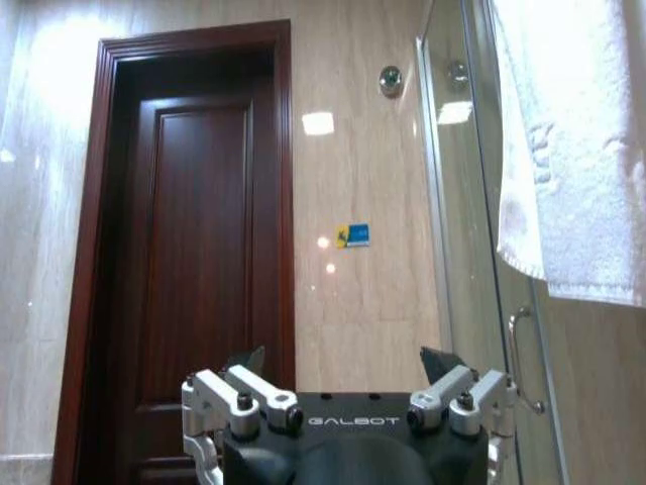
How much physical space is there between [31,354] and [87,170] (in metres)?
0.512

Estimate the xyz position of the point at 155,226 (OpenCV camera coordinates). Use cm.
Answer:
(-67.4, -5.7, 129.3)

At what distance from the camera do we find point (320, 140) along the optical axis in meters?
1.227

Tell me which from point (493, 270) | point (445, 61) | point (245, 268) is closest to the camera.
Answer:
point (493, 270)

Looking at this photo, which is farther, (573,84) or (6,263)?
(6,263)

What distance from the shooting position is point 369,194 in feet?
3.874

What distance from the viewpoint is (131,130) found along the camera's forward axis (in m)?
1.372

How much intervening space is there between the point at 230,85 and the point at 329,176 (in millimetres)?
552

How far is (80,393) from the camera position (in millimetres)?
1071

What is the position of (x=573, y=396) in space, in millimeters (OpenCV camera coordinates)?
(456, 208, 604)

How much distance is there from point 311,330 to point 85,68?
3.990 feet

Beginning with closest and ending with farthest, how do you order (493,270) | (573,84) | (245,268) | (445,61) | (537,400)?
(573,84)
(537,400)
(493,270)
(445,61)
(245,268)

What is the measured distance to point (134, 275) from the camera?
1258 mm

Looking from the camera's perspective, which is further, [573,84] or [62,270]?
[62,270]

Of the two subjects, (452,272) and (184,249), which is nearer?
(452,272)

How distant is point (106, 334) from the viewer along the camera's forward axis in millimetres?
1193

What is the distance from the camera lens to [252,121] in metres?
1.349

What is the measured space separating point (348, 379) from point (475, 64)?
29.97 inches

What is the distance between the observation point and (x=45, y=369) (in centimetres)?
110.2

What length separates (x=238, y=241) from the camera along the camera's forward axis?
126.1 cm

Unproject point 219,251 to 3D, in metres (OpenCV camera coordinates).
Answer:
(-0.412, 0.013, 1.261)

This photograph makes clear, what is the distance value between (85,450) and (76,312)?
34.1 cm

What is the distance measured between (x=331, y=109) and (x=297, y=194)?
0.281 m
